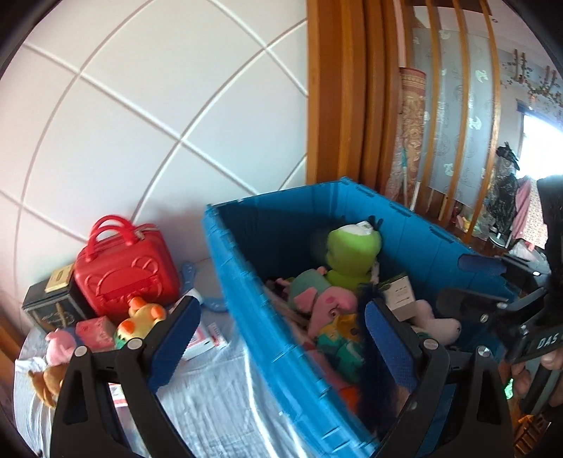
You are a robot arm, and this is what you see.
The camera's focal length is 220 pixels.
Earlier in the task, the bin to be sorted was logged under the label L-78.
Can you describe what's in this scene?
A large blue open bin with soft toys and other items in it sits on a pale tabletop. To its left are a red bag with a handle, a dark box, some plush toys and a few small packages. Black robot parts reach in from the bottom and right, and a white quilted-looking wall and brown vertical panels are behind.
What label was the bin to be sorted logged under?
It was logged under the label L-78.
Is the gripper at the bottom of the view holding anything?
No, its two dark fingers are spread apart with nothing visibly gripped between them.
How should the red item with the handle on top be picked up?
Lift it gently by the handle on top, keeping it upright.
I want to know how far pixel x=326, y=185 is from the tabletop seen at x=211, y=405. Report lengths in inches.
around 24.7 inches
